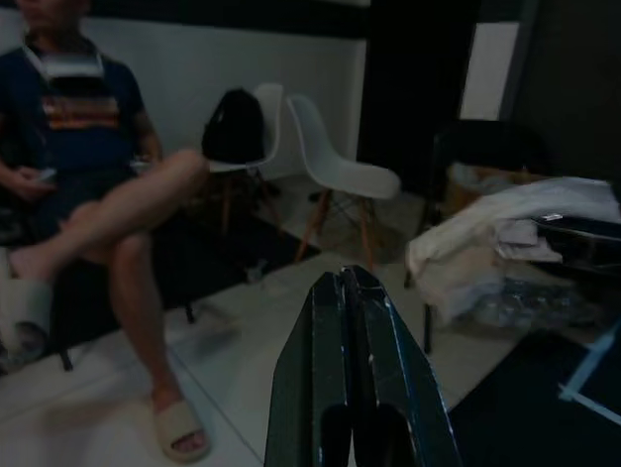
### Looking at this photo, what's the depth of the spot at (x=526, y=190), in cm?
18.7 cm.

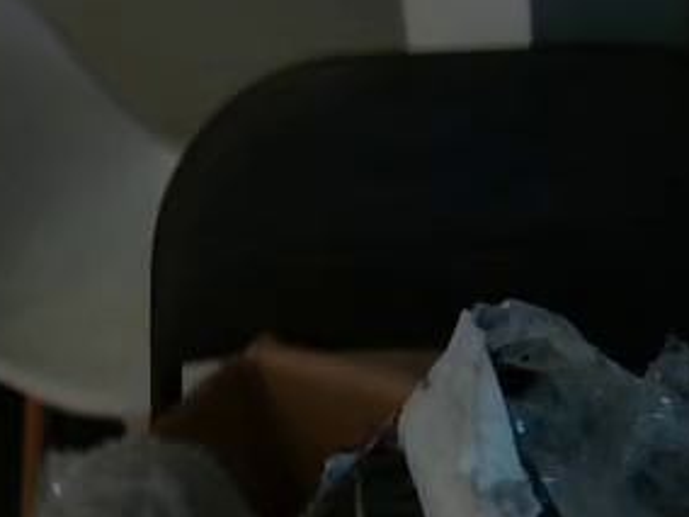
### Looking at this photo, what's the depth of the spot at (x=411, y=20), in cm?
63.1 cm.

